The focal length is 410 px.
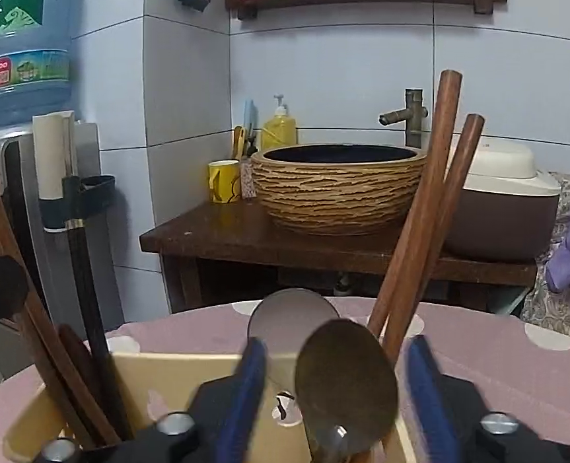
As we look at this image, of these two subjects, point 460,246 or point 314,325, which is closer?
point 314,325

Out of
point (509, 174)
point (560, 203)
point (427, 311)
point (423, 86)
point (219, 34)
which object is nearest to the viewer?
point (427, 311)

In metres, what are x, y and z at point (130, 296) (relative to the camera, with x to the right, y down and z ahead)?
(-0.417, 0.168, 1.024)

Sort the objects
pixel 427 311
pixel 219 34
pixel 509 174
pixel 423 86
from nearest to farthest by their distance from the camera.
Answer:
pixel 427 311, pixel 509 174, pixel 423 86, pixel 219 34

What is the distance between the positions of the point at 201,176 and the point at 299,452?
98.0 centimetres

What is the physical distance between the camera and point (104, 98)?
0.87 meters

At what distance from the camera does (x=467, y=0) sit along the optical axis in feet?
2.77

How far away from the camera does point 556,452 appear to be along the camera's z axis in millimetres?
61

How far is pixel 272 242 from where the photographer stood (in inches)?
30.48

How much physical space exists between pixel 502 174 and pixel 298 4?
782mm

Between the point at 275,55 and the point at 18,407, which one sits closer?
the point at 18,407

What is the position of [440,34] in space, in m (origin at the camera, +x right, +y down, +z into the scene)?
(0.399, -0.534, 0.936)

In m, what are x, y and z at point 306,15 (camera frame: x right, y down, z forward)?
(0.045, -0.617, 1.044)

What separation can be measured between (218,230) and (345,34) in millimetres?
643

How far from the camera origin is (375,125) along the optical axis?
3.524 feet

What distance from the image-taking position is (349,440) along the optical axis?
0.354 feet

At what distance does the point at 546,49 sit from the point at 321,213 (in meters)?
0.78

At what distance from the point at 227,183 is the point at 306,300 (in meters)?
0.96

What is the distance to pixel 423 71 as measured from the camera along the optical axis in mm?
985

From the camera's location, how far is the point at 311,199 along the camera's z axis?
29.13 inches

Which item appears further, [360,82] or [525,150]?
[360,82]

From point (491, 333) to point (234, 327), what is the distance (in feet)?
1.01

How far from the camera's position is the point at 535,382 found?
32.3 centimetres
